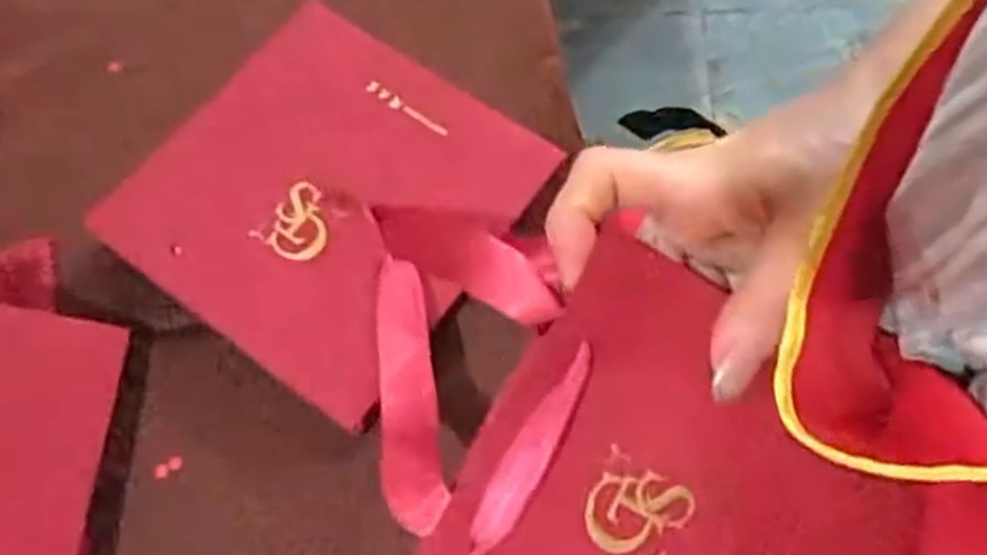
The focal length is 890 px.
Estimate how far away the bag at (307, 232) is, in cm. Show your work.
Endpoints: (422, 65), (219, 335)
Physical size: about 13.9 cm
Size in pixels = sqrt((422 - 219)^2 + (335 - 65)^2) = 338 px
Distance from the camera = focal length * physical size / size in pixels = 890 * 13.9 / 338 = 36.6 cm
